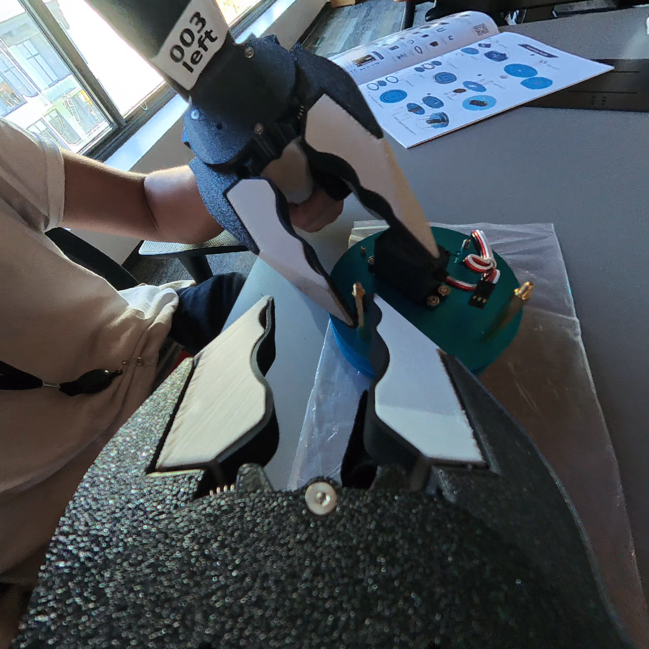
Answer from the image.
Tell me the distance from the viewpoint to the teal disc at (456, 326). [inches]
Close to 6.2 inches.
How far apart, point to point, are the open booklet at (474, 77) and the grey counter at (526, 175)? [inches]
Looks like 9.2 inches.
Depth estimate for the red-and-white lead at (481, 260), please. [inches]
That's 6.1 inches.
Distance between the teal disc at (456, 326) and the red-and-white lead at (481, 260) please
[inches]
Just about 1.6 inches.
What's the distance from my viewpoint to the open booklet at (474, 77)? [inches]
Its depth is about 15.4 inches.
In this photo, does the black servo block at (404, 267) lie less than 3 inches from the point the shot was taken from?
no
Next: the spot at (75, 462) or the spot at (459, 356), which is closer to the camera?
The spot at (459, 356), it seems.
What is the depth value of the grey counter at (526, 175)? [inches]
10.9 inches, roughly.
